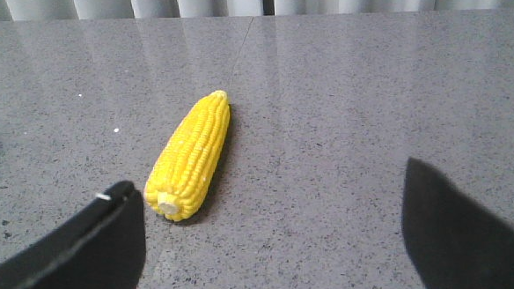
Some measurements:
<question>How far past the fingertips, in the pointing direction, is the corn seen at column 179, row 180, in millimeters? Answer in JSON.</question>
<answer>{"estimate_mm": 207}</answer>
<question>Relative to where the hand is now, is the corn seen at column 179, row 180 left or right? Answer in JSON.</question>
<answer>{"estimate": "left"}</answer>
